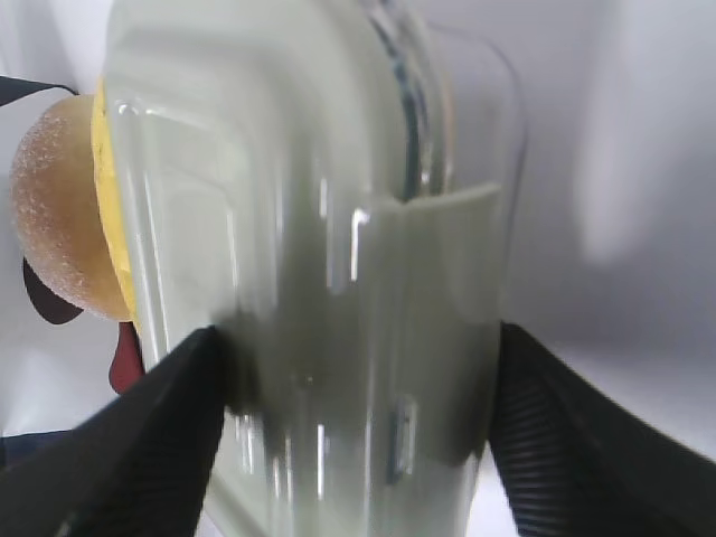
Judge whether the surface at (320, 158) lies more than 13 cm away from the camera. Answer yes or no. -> no
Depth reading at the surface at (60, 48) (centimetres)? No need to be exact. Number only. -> 36
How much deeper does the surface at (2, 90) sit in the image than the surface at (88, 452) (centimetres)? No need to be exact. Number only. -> 27
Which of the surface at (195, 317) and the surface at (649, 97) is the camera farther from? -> surface at (195, 317)
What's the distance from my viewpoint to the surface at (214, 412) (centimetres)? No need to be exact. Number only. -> 11
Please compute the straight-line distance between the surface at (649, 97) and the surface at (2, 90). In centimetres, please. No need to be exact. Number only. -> 38
